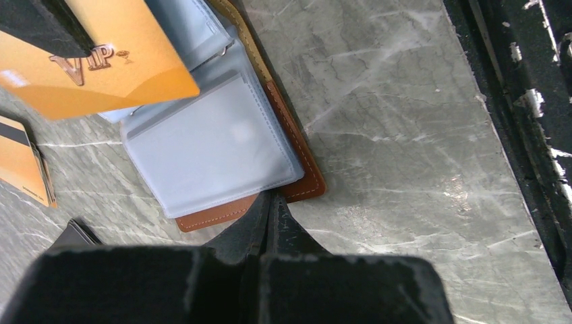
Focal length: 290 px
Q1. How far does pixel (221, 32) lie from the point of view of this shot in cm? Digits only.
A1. 11.6

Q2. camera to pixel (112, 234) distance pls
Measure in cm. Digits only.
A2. 24.0

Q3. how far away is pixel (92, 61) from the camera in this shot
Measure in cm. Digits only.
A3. 11.5

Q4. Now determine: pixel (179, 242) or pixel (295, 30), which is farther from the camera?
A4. pixel (179, 242)

